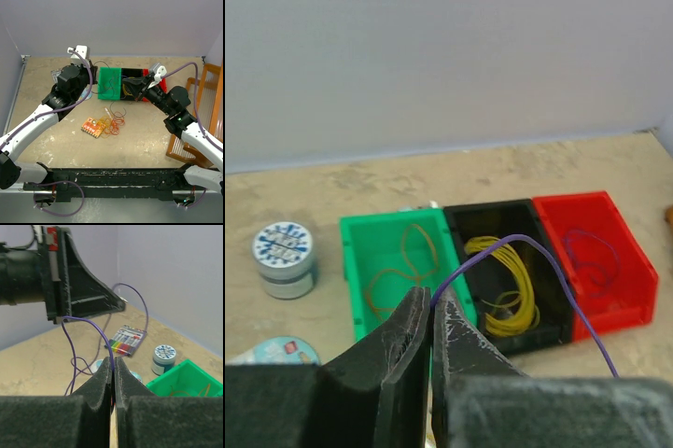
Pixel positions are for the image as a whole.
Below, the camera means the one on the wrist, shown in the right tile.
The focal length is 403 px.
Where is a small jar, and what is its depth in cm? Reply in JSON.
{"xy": [283, 257], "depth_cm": 41.3}
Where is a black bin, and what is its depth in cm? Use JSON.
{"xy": [454, 217], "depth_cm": 48.7}
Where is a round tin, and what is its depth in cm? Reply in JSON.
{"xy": [277, 351], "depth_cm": 42.3}
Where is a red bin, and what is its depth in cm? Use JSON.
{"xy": [637, 267], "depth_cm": 50.8}
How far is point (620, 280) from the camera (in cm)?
53.7
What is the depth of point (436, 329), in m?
0.10
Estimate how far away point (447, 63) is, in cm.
52.5
